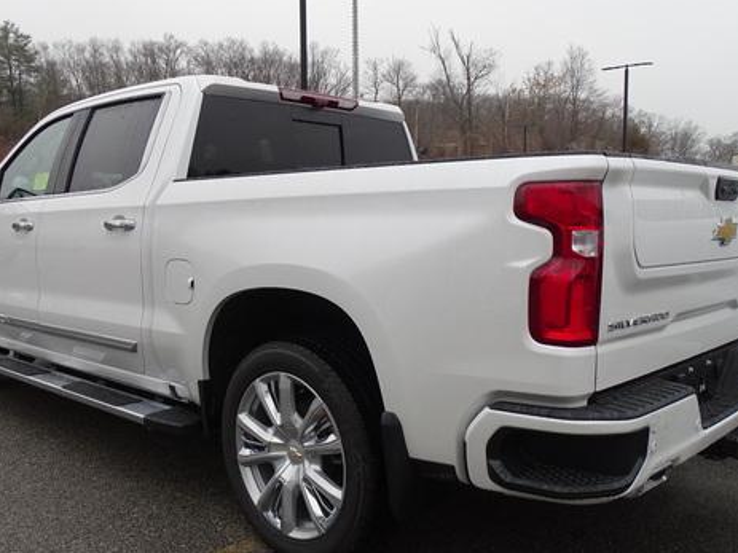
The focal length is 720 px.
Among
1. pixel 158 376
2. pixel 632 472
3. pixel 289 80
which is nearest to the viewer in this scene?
pixel 632 472

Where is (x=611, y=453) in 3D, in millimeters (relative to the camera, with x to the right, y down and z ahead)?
(707, 517, 2109)

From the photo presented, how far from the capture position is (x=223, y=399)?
3.18 metres

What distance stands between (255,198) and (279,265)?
315mm

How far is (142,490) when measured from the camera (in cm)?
355

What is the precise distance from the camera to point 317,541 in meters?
2.70

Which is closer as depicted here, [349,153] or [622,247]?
[622,247]

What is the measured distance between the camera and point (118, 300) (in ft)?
11.3

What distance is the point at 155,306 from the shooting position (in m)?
3.24

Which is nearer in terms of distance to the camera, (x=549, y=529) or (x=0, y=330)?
(x=549, y=529)

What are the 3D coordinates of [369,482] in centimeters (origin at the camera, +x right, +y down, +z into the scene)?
(0, 72, 251)

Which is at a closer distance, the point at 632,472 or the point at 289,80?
the point at 632,472

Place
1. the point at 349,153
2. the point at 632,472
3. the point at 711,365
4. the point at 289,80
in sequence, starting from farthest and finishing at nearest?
the point at 289,80 → the point at 349,153 → the point at 711,365 → the point at 632,472

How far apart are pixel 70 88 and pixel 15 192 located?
70.1 meters

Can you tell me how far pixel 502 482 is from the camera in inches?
84.8

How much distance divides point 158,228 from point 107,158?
33.5 inches

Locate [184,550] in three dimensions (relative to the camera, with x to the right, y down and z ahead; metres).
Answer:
(-0.76, 1.13, 2.94)

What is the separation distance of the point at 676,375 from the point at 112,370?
2.61 meters

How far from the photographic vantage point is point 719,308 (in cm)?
278

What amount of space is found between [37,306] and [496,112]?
53427 millimetres

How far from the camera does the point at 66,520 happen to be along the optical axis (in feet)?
10.5

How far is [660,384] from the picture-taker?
2.34 m

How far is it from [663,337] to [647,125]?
76.7m
